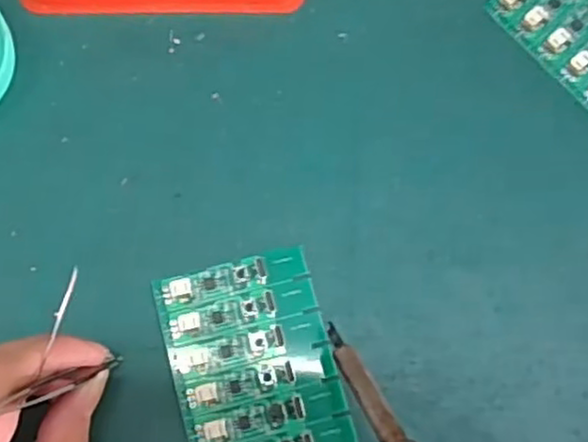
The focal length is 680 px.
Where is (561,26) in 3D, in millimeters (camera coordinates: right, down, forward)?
(118, -87, 312)

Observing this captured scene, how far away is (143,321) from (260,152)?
8.7 centimetres

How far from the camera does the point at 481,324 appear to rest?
28.3 centimetres

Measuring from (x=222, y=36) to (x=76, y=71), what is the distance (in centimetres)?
6.8

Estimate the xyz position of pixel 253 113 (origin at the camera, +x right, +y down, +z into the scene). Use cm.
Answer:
(-1.8, -4.7, 29.8)

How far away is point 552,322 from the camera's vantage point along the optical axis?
0.937ft

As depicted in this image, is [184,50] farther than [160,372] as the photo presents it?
Yes

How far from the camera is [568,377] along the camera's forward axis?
0.916ft

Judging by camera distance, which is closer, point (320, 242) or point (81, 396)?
point (81, 396)

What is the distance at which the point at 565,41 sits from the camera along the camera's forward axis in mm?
310

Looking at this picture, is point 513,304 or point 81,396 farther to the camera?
point 513,304

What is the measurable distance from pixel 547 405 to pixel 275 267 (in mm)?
120

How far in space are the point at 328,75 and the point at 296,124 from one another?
0.028 meters

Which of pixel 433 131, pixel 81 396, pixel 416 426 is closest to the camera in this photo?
pixel 81 396

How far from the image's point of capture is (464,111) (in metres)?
0.308

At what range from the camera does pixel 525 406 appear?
0.900ft

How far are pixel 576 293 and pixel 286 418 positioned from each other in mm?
131

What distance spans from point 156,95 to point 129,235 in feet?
0.209

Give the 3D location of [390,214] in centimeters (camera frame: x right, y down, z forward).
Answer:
(4.0, -0.3, 29.1)

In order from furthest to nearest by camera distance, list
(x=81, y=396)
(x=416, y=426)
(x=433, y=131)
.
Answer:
(x=433, y=131) → (x=416, y=426) → (x=81, y=396)

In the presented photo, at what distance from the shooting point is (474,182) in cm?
30.0

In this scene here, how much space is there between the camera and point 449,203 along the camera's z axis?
29.7 cm

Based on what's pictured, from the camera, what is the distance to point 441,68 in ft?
1.024
